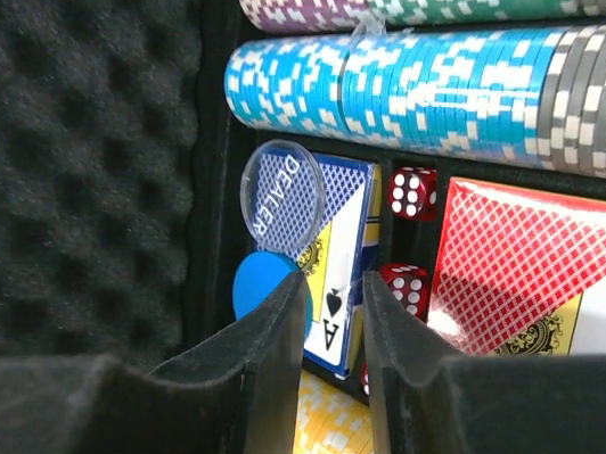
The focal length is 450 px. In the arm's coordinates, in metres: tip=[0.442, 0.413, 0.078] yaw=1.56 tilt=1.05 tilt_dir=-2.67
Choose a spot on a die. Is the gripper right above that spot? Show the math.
Die: pixel (411, 198)
Going straight down, the gripper lands at: (392, 272)
Offset right in the picture ≈ 0.013 m
Offset up in the picture ≈ 0.028 m
Picture right, in the arm's axes = (cos(yaw), sin(yaw)) = (cos(1.56), sin(1.56)) = (0.011, 1.000)
Picture up, in the arm's axes = (-sin(yaw), cos(yaw)) = (-1.000, 0.011)
Move = offset right × picture right + offset up × picture up = 0.013 × (0.011, 1.000) + 0.028 × (-1.000, 0.011) = (-0.028, 0.013) m
Target = tip + move = (0.442, 0.413) + (-0.028, 0.013) = (0.414, 0.426) m
Length of the move = √((-0.028)² + 0.013²) = 0.031 m
Lined up (within 0.02 m)? 0.031 ≥ 0.02, so no
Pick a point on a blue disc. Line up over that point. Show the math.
Blue disc: pixel (262, 271)
Going straight down, the gripper lands at: (392, 272)
Offset right in the picture ≈ -0.065 m
Offset up in the picture ≈ -0.002 m
Picture right, in the arm's axes = (cos(yaw), sin(yaw)) = (cos(1.56), sin(1.56)) = (0.011, 1.000)
Picture up, in the arm's axes = (-sin(yaw), cos(yaw)) = (-1.000, 0.011)
Move = offset right × picture right + offset up × picture up = -0.065 × (0.011, 1.000) + (-0.002) × (-1.000, 0.011) = (0.001, -0.065) m
Target = tip + move = (0.442, 0.413) + (0.001, -0.065) = (0.443, 0.348) m
Length of the move = √(0.001² + (-0.065)²) = 0.065 m
Lined up before the move (within 0.02 m)? 0.065 ≥ 0.02, so no
